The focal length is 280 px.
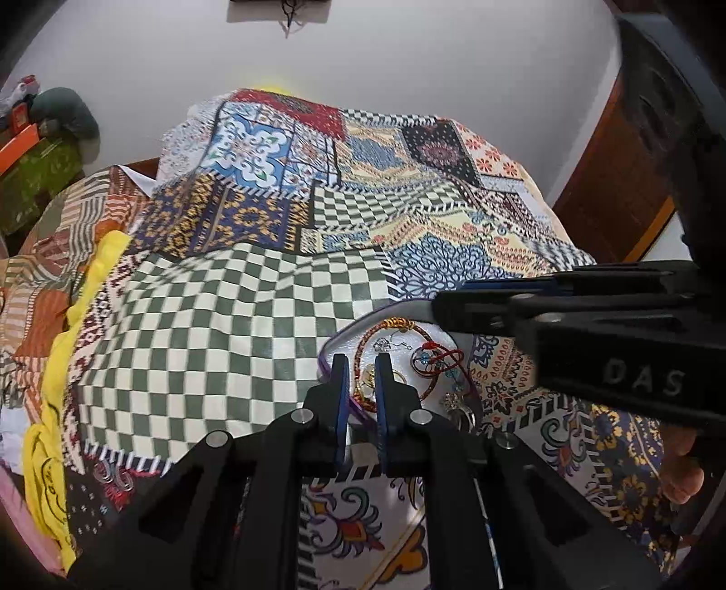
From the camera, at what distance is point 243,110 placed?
13.32 inches

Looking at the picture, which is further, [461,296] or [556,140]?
[556,140]

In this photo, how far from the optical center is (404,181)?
0.42 metres

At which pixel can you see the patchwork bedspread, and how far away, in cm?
(254,309), 18.5 cm

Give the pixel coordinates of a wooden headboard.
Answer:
(622, 181)

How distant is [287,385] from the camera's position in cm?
16.3

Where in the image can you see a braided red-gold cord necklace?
[399,323]

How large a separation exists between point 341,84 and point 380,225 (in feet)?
3.54

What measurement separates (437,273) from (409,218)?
0.09m

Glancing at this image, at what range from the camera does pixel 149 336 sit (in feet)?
0.48

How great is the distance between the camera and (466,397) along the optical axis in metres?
0.15

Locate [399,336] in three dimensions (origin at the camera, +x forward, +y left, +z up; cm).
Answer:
(17.2, -2.2, -2.7)

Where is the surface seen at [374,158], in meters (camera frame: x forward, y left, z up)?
(0.488, -0.019, 0.256)

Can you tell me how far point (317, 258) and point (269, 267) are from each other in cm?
4.8

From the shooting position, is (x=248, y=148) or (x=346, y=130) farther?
(x=346, y=130)

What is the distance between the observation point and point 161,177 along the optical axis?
31.0 centimetres

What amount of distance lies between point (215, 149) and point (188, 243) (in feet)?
0.46

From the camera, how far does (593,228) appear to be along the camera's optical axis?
1.37 m

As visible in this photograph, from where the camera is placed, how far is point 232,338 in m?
0.16

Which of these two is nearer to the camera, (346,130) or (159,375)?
(159,375)
